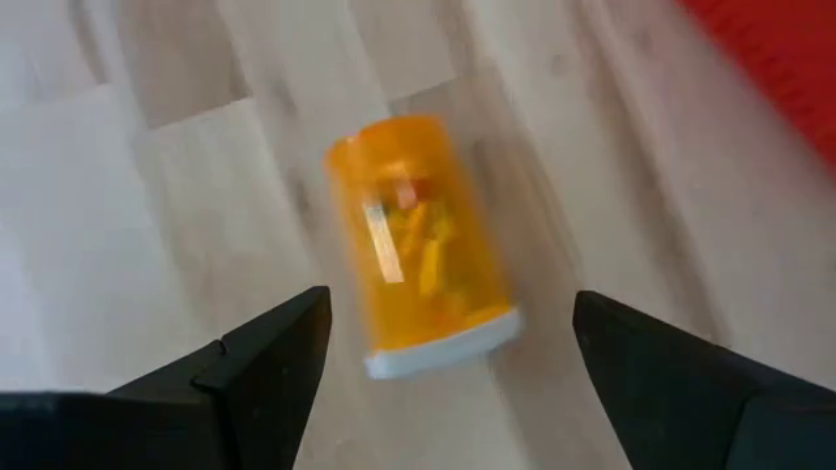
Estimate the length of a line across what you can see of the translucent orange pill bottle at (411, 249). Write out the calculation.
Real size ≈ 7.9 cm
Endpoints: (370, 124), (450, 363)
Size in the image = sqrt((450 - 370)^2 + (363 - 124)^2) = 252 px
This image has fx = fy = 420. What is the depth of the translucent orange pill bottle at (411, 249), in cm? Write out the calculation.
Distance from the camera = focal length * real size / size in the image = 420 * 7.9 / 252 = 13.2 cm
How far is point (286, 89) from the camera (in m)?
0.150
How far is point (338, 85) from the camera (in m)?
0.151
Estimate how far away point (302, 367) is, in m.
0.085
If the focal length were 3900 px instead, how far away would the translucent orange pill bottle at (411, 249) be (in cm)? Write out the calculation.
Distance from the camera = focal length * real size / size in the image = 3900 * 7.9 / 252 = 122.3 cm
